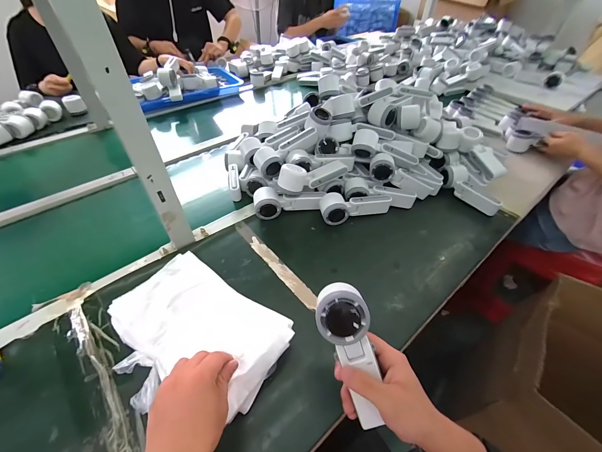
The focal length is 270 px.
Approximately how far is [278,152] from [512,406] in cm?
75.4

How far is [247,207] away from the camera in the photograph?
0.674 meters

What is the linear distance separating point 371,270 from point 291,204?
0.229 meters

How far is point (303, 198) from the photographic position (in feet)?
2.062

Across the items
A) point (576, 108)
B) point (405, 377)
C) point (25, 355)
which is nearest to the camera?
point (405, 377)

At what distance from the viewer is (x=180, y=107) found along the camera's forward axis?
41.40 inches

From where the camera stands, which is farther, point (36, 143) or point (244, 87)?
point (244, 87)

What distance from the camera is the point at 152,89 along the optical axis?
1.003m

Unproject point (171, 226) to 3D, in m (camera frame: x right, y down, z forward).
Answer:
(-0.242, 0.002, 0.516)

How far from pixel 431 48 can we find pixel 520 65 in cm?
40.3

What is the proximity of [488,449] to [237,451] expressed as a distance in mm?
293

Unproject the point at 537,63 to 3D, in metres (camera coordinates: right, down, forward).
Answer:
(1.030, -0.706, 1.189)

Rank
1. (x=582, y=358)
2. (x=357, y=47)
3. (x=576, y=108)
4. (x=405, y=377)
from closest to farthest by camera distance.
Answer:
(x=405, y=377), (x=582, y=358), (x=576, y=108), (x=357, y=47)

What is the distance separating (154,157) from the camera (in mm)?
427

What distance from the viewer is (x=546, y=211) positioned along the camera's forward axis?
83.1cm

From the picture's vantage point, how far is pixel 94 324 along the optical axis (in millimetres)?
445

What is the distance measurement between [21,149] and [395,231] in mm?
1132

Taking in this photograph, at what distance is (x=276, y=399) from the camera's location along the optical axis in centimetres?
38.4

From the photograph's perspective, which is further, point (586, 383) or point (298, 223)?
point (586, 383)

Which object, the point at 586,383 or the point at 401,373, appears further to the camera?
the point at 586,383

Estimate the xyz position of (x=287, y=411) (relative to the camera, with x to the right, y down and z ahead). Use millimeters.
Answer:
(-18, 252, 374)

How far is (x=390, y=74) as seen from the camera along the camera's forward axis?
1.296 m

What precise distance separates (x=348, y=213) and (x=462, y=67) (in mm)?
1027
